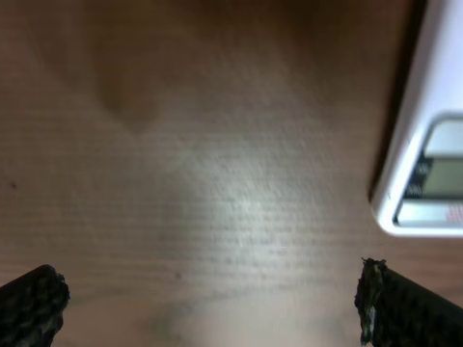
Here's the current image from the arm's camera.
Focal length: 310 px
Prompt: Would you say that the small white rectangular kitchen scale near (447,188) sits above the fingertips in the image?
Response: yes

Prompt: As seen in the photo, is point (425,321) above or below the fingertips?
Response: below

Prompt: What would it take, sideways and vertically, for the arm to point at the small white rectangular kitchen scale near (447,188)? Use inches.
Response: right: 4.0, then up: 0.3

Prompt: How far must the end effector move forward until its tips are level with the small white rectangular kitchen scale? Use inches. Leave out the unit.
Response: 1.8

